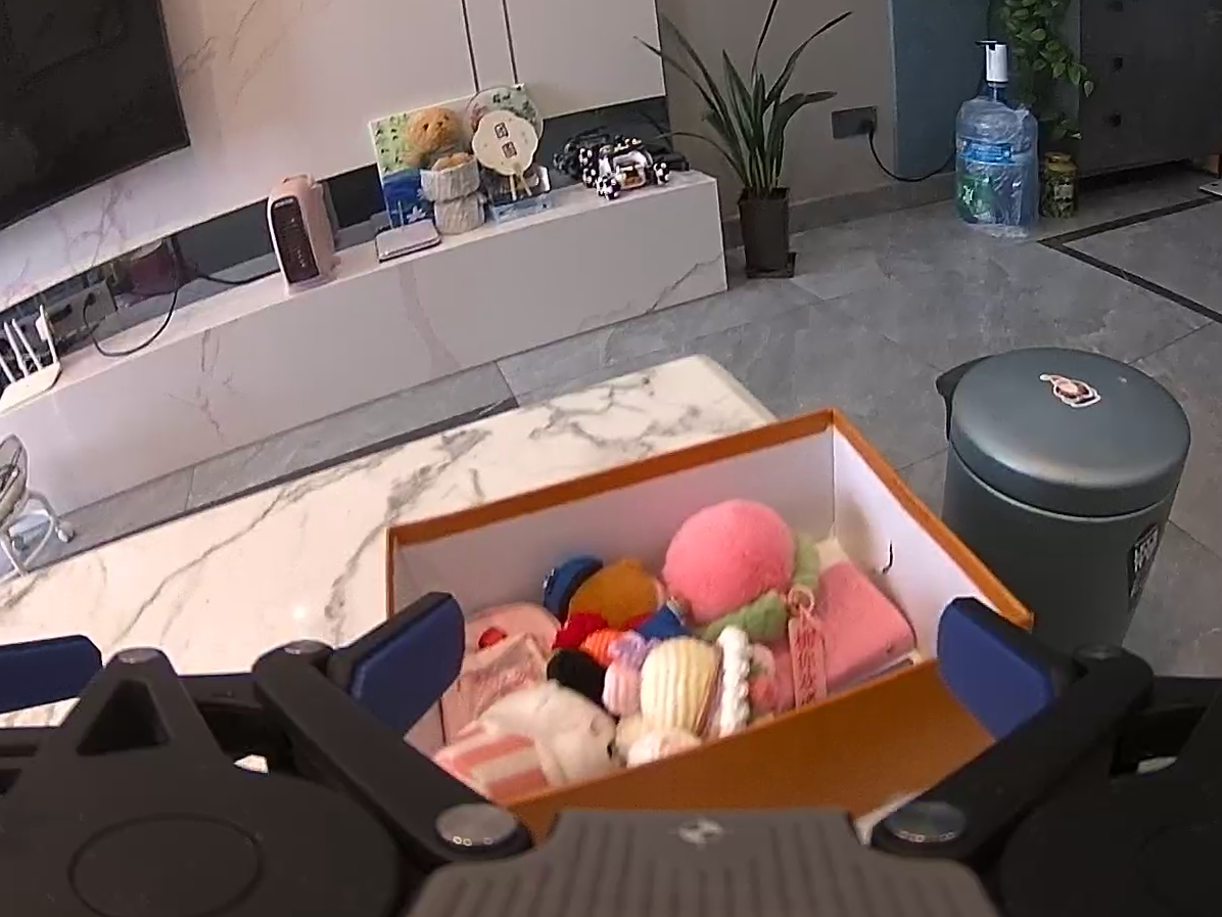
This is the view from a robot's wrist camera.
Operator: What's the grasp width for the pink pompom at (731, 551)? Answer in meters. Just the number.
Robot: 0.080
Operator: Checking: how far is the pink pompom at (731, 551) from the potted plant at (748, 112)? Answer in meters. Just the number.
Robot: 1.633
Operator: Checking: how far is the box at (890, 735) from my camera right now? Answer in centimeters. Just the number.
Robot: 33.0
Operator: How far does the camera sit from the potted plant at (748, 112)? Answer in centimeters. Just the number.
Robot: 182.4
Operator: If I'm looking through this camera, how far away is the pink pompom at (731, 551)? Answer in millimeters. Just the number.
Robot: 435
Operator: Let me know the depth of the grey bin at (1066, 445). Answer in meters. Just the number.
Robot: 0.625
